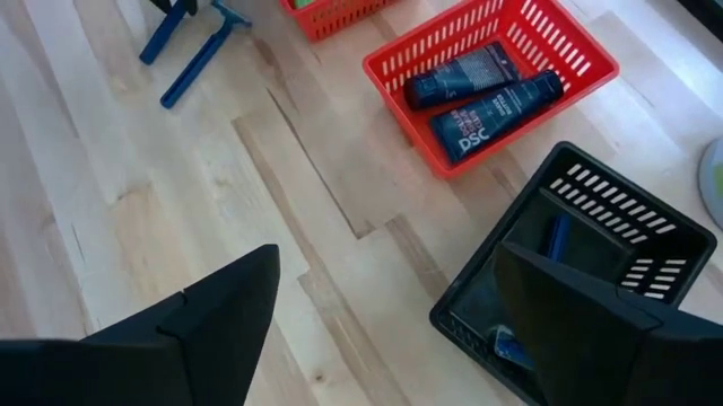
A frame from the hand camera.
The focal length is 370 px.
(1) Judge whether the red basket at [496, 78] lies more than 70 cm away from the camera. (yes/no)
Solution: no
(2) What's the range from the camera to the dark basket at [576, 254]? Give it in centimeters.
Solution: Roughly 27.9 cm.
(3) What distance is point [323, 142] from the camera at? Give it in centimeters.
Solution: About 32.3 cm from the camera.
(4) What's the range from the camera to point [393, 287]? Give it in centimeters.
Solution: Looks like 28.7 cm.
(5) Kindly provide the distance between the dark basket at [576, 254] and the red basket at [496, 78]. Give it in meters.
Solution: I get 0.157 m.
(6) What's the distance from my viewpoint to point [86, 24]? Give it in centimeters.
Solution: 37.8 cm or so.
